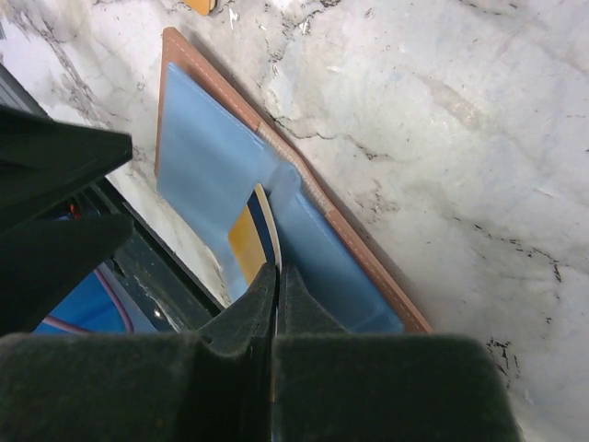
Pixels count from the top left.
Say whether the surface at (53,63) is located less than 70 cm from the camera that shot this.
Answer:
Yes
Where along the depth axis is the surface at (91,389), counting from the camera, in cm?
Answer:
Looks like 3.1 cm.
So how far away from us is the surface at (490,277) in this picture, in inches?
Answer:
The camera is 4.1 in from the surface at (490,277).
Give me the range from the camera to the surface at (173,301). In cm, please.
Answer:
Roughly 31.9 cm.
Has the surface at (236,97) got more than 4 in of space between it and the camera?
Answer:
Yes
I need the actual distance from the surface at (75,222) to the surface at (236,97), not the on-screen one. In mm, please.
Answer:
It's about 134 mm.
